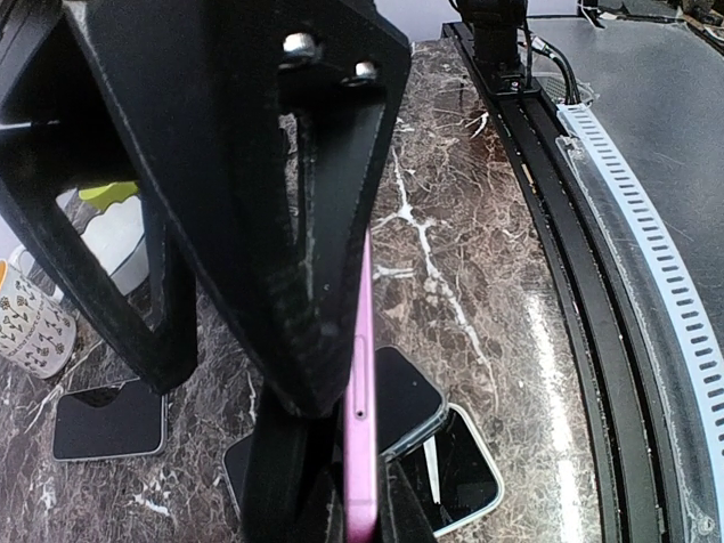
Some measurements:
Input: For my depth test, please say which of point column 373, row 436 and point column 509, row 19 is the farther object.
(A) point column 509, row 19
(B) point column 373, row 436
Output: A
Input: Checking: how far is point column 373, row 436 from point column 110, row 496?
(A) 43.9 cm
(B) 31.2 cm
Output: B
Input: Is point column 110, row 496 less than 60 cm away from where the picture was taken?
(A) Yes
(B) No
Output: A
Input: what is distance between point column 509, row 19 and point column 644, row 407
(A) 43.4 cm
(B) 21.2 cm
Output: A
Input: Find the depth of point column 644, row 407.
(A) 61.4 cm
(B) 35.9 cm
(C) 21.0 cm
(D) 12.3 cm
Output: C
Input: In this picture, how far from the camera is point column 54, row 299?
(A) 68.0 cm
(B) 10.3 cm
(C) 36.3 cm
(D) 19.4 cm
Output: C
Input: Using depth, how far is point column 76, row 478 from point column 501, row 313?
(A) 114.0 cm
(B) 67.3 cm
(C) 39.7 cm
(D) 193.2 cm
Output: C
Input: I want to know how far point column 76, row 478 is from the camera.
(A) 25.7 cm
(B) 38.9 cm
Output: A
